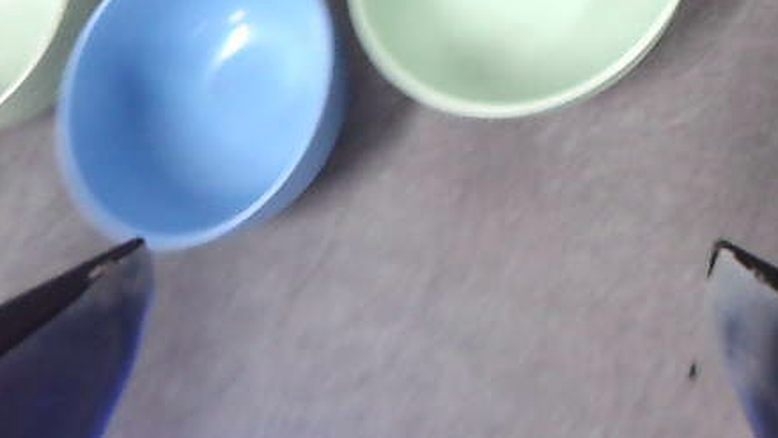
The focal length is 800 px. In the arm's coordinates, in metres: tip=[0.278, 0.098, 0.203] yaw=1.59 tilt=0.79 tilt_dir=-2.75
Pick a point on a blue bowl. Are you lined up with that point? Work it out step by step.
Blue bowl: pixel (201, 103)
Going straight down, the gripper lands at: (604, 341)
Offset right in the picture ≈ -0.197 m
Offset up in the picture ≈ 0.119 m
Picture right, in the arm's axes = (cos(yaw), sin(yaw)) = (cos(1.59), sin(1.59)) = (-0.019, 1.000)
Picture up, in the arm's axes = (-sin(yaw), cos(yaw)) = (-1.000, -0.019)
Move = offset right · picture right + offset up · picture up = -0.197 · (-0.019, 1.000) + 0.119 · (-1.000, -0.019) = (-0.115, -0.199) m
New position = tip + move = (0.278, 0.098) + (-0.115, -0.199) = (0.163, -0.101) m
Distance to move = √((-0.115)² + (-0.199)²) = 0.230 m
Lined up (within 0.02 m)? 0.230 ≥ 0.02, so no
